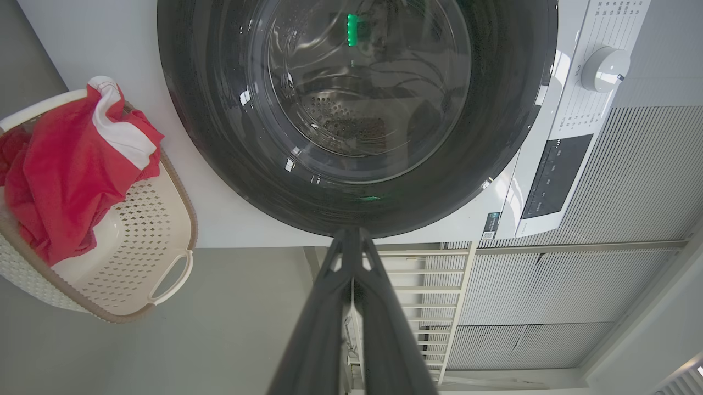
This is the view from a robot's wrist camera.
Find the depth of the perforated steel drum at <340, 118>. The depth is 442mm.
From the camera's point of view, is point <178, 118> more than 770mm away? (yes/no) No
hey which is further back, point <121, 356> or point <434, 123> Point <121, 356> is the more distant one.
